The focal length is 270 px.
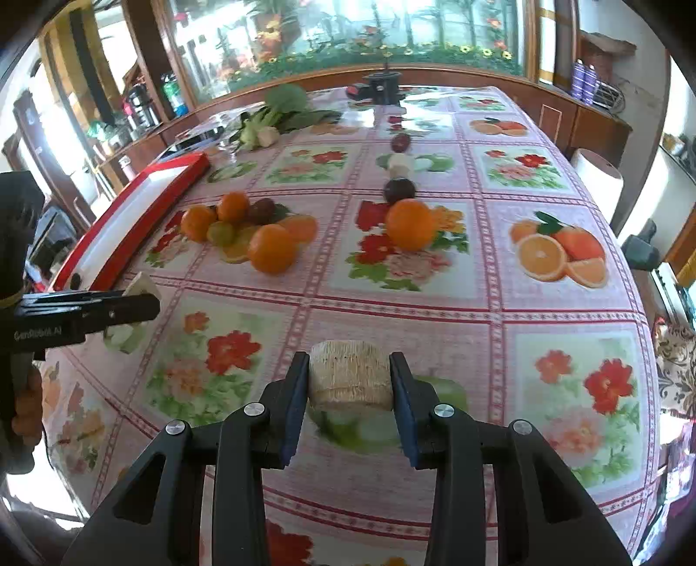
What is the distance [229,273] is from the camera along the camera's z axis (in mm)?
205

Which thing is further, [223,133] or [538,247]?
[223,133]

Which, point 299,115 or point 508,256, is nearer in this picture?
point 508,256

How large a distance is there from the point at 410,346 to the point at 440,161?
214 mm

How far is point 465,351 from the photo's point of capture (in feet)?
0.449

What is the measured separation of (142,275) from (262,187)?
6.68 inches

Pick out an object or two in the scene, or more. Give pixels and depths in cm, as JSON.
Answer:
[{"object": "lone orange", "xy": [410, 224], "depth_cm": 16.9}]

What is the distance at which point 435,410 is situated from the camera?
0.246 feet

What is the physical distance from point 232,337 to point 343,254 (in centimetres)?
9.9

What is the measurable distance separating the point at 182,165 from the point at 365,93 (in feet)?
1.238

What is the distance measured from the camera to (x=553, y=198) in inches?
7.22

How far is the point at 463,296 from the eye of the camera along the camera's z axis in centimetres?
15.7

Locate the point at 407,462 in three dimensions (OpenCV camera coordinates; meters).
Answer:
(0.030, 0.084, 0.109)

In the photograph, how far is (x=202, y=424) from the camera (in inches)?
5.23

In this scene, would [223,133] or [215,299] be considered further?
[223,133]

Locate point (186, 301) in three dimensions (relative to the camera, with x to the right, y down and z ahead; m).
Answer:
(-0.132, 0.010, 0.194)

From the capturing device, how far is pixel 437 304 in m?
0.158

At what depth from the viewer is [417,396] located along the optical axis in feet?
0.279
